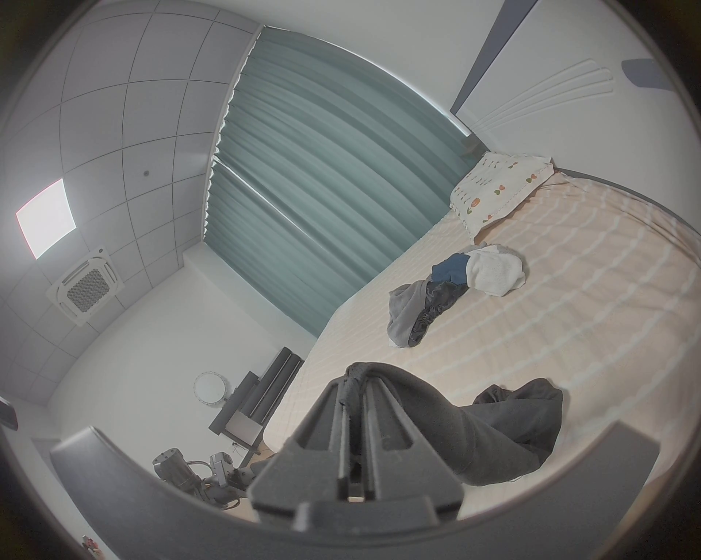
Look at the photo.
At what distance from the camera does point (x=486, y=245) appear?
0.48 m
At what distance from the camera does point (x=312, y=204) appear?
1.85 m
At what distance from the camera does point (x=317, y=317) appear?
2.89 m
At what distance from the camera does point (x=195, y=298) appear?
2.66 m
